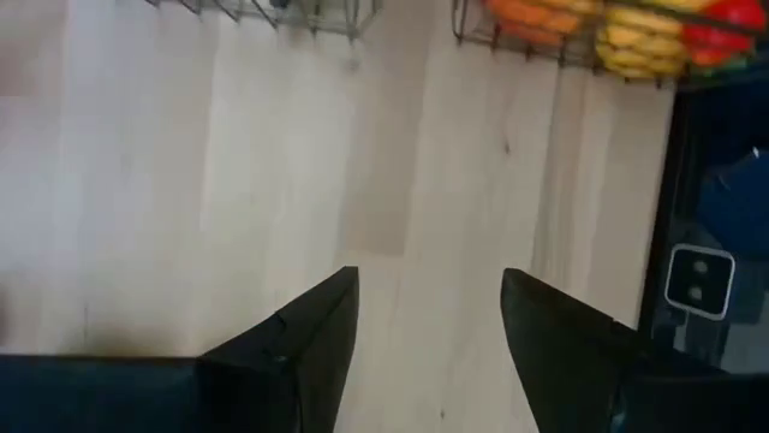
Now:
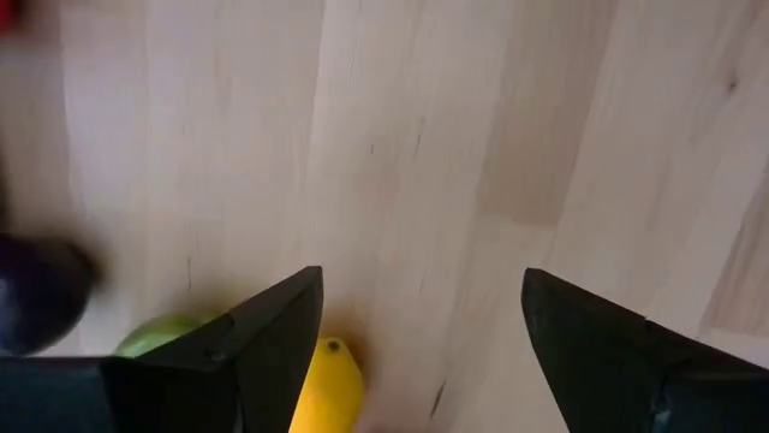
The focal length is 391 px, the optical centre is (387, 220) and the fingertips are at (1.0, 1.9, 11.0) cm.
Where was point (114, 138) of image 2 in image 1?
[20, 201]
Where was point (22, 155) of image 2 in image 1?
out of view
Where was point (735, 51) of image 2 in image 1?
[504, 126]
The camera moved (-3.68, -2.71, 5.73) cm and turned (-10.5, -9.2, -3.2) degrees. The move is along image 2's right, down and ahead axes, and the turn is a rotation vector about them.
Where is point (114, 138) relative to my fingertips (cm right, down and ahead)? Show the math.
Same point in image 1: (20, 201)
Lens distortion: small
Corrected for the turn = (20, 201) rotated by (10.5, 9.2, 3.2) degrees = (119, 117)
Parallax in y = 117 − 138 = -21 px
Pixels from centre = 117 − 220 = -103 px
Depth = (focal length × move down − pixels from centre × move ahead) ÷ parallax = (391 × (-2.71) − (-103) × 5.73) ÷ (-21) = (-1059.61 − (-590.19)) ÷ (-21) = -469.42 ÷ (-21) = 22.4 cm
Right of the camera ≈ -15.9 cm
Down from the camera ≈ -4.8 cm
From the fingertips = (right, down, depth) − fingertips = (-15.9, -4.8, 22.4) − (1.0, 1.9, 11.0) = (-16.9, -6.7, 11.4) cm
Between the fingers? no
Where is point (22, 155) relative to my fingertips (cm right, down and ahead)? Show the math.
Same point in image 1: out of view, so can't triangulate
Depth ≈ 22.5 cm
Right of the camera ≈ -21.4 cm
Down from the camera ≈ -3.8 cm
From the fingertips = (right, down, depth) − fingertips = (-21.4, -3.8, 22.5) − (1.0, 1.9, 11.0) = (-22.4, -5.7, 11.5) cm
Between the fingers? no
